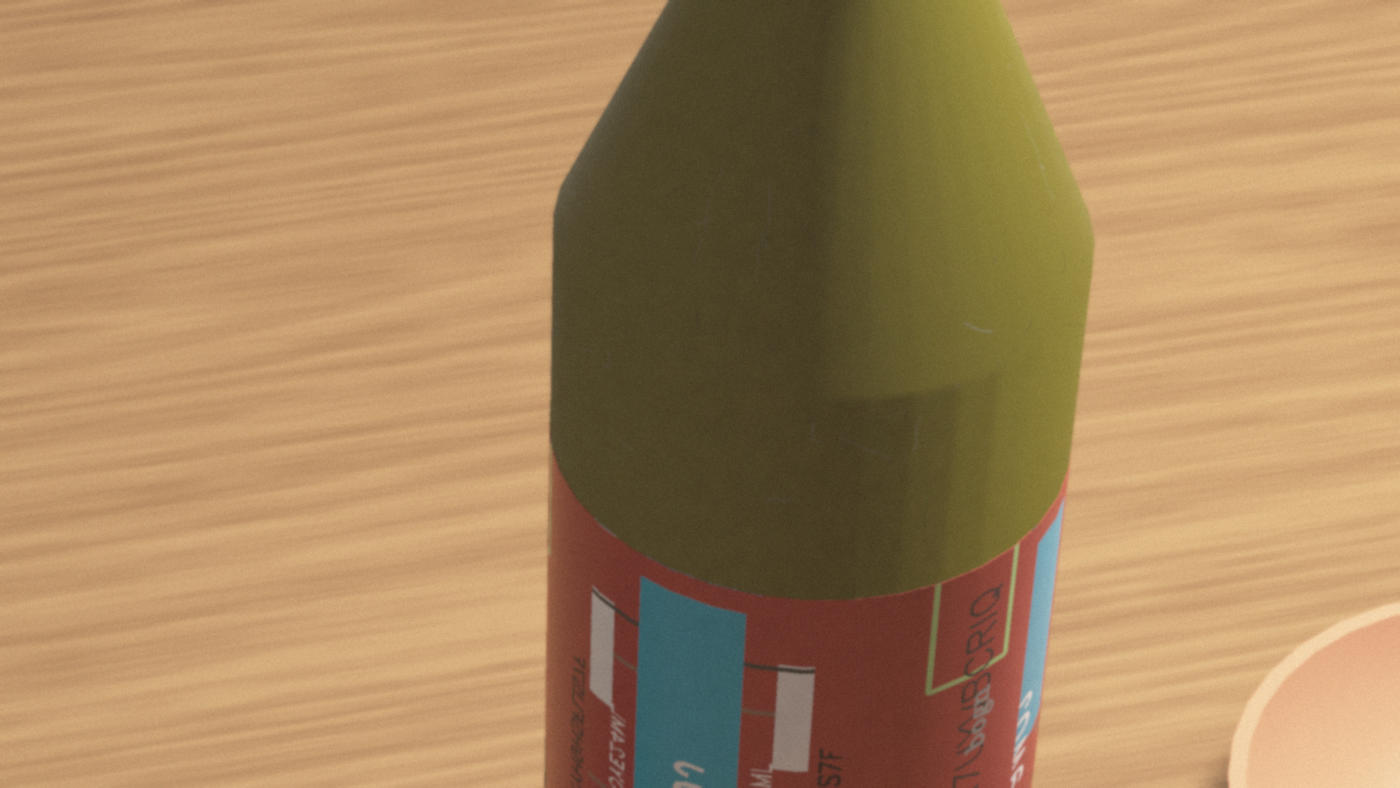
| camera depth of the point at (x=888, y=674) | 22.6 inches |
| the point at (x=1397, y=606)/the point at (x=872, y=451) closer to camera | the point at (x=872, y=451) |
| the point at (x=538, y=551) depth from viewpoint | 31.3 inches |
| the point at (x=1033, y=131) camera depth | 21.6 inches |
